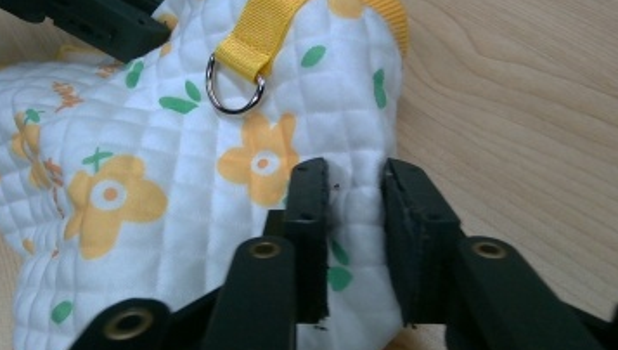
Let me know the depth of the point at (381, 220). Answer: I'd say 3.5 inches.
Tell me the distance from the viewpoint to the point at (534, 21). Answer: Looks like 6.5 inches.
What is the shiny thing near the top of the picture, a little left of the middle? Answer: It is a metal D-shaped ring.
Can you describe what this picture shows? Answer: Black gripper jaws are closing around part of a white quilted fabric item with a floral print, which lies on a light wood-grain surface.
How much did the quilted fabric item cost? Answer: Can't tell from the photo.
